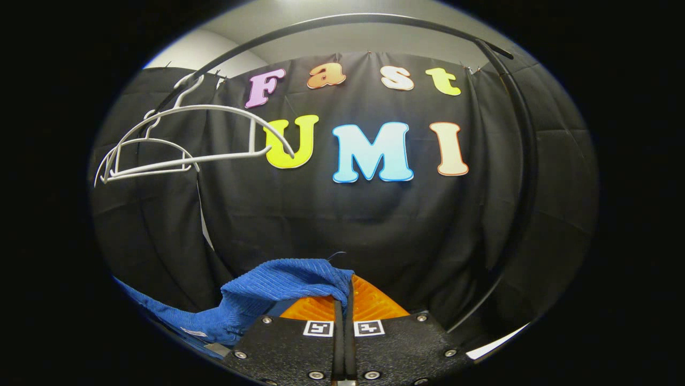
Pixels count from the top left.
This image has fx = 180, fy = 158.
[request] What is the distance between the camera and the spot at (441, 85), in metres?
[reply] 0.616
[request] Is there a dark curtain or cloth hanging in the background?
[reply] Yes, a black cloth hangs across the background.
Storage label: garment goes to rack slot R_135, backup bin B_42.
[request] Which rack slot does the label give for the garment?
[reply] Rack slot R_135
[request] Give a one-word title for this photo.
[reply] Laundry
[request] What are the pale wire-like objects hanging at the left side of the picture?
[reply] They are clothes hangers.
